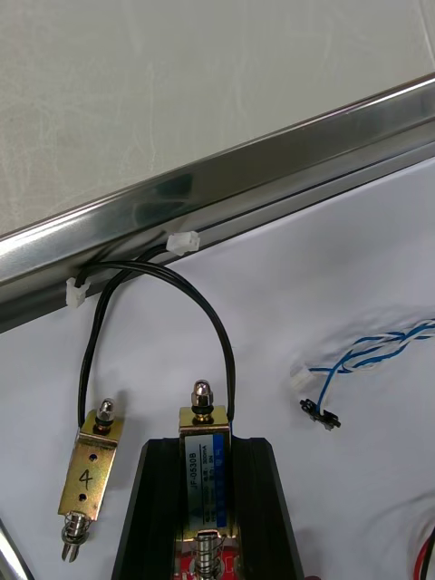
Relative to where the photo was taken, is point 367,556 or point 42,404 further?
point 367,556

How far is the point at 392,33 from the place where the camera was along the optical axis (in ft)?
0.412

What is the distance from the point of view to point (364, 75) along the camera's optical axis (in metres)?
0.126

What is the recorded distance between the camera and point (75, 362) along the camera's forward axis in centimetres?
12.4

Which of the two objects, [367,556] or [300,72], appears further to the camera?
[367,556]

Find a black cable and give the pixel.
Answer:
(220, 327)

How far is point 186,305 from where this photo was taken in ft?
0.413

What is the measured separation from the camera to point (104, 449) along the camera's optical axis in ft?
0.381

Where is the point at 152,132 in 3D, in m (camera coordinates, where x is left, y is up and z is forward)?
(0.019, 0.051, 0.122)

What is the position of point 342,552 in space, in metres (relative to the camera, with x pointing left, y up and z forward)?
(-0.055, -0.112, 0.146)

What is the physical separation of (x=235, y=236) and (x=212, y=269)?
0.56 inches

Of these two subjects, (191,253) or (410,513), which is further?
(410,513)

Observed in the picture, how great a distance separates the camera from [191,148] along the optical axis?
0.405 feet

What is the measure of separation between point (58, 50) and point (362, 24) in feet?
0.345

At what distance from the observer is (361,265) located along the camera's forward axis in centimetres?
13.1

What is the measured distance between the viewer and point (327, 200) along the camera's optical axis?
0.126 meters

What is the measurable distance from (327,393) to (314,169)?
0.275ft
